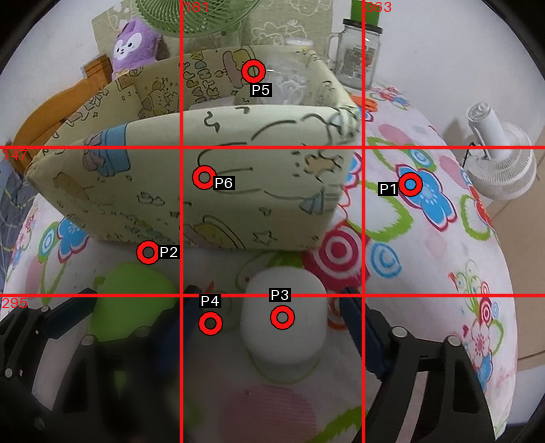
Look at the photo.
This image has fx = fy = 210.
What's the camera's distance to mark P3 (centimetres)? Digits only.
10.4
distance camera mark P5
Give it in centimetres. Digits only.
15.0
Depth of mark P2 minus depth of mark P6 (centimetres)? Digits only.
6.4
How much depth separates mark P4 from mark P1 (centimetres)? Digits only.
5.8
